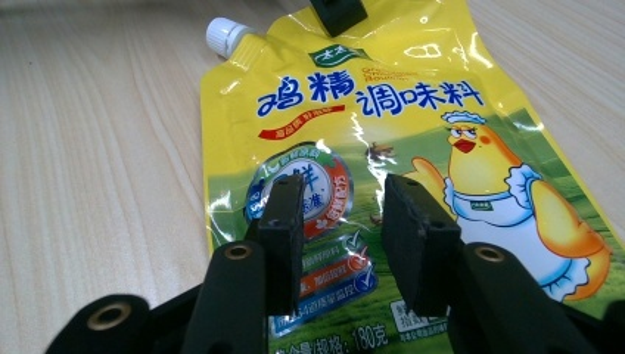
Is the spot at (602, 129) more distant from the camera than 0.3 m?
=> No
Camera distance of the spot at (372, 286)?
=> 0.099 m
What's the distance from my viewpoint to the spot at (307, 291)?
=> 0.100 m
